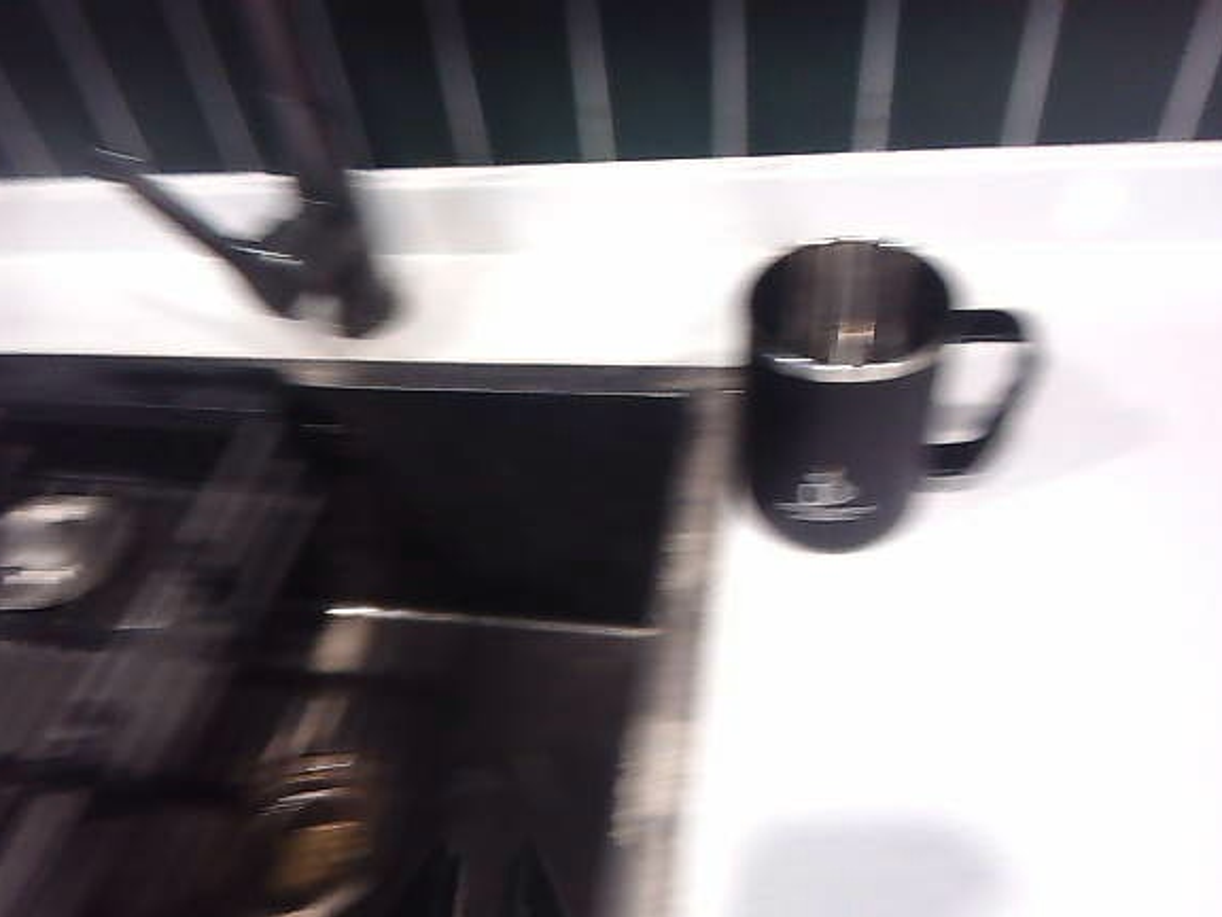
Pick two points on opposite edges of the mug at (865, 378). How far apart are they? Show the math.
Physical span ~ 12.3 cm
Opposite edges: (772, 525), (934, 269)
Apparent span = sqrt((934 - 772)**2 + (525 - 269)**2) = 303 px
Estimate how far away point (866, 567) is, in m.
0.420
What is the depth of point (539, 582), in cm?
62.6
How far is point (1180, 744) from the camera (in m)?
0.349
